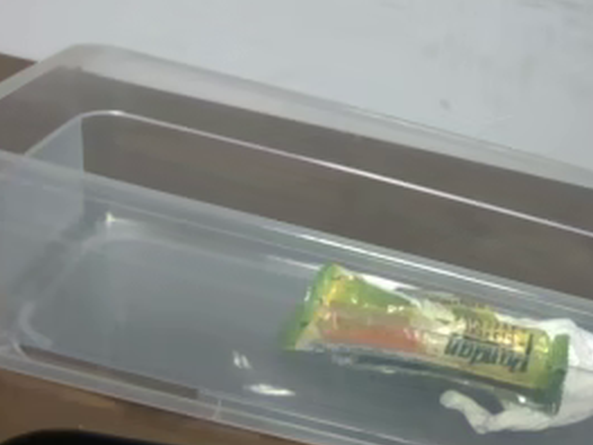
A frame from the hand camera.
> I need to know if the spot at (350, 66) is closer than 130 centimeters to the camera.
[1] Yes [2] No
[1] Yes
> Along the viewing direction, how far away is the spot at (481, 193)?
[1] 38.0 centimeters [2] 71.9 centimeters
[1] 38.0 centimeters
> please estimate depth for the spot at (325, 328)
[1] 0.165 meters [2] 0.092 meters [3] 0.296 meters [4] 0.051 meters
[3] 0.296 meters
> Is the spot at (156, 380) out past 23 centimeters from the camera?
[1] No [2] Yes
[2] Yes
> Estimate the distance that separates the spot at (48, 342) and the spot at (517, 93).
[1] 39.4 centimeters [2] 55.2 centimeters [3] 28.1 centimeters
[1] 39.4 centimeters
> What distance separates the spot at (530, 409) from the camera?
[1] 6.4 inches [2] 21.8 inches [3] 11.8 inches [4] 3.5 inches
[3] 11.8 inches
